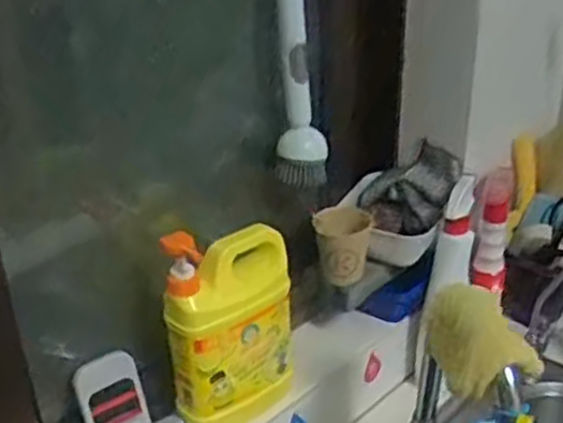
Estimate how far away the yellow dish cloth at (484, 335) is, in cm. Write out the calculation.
Edge pixels: (438, 290), (491, 388)
Real size ≈ 10.3 cm
Size in the image = √((491 − 438)² + (388 − 290)²) = 111 px
Focal length ≈ 750 px
Depth = focal length × real size ÷ size in the image = 750 × 10.3 ÷ 111 = 69.6 cm
